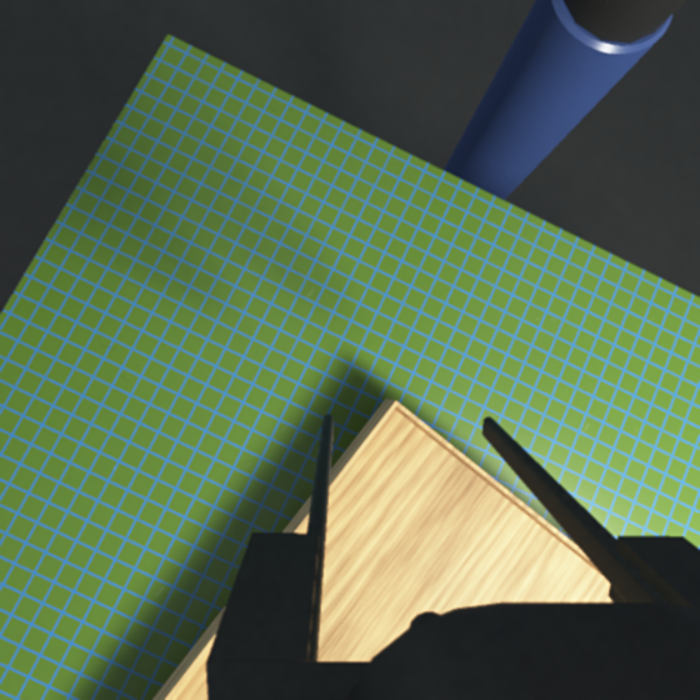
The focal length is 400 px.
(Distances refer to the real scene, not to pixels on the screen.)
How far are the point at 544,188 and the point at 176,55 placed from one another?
1.231 m

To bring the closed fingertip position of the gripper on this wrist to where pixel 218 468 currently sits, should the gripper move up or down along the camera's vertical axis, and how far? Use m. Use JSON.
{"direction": "down", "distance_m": 0.041}

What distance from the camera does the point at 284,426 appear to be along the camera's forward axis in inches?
10.02

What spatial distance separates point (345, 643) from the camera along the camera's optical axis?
242 mm

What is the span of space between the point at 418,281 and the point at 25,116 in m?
1.459

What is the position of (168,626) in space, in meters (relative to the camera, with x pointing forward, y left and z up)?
(0.240, 0.109, -0.166)

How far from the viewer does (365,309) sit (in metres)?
0.265

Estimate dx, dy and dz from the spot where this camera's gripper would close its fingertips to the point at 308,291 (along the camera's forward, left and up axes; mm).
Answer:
(93, 52, 71)

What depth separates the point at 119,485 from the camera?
0.245 m

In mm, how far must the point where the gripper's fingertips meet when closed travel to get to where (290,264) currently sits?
144

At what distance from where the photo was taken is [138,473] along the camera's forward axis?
0.247 metres

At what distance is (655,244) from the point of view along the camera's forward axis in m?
1.235

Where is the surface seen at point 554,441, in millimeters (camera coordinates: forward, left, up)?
(264, -135, -61)

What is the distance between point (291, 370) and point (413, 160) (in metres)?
0.166

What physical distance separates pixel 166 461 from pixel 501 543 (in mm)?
216

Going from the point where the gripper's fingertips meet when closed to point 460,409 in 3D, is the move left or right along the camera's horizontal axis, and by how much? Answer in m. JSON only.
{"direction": "right", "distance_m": 0.048}

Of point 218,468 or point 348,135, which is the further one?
point 348,135

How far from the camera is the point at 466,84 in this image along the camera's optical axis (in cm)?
124.6

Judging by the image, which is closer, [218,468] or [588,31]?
[218,468]

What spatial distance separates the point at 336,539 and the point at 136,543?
121mm

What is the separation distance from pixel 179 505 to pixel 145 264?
0.154 meters

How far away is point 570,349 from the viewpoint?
27.1 cm

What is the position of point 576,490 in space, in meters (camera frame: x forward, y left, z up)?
(0.262, -0.148, -0.092)

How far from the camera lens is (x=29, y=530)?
0.787 ft
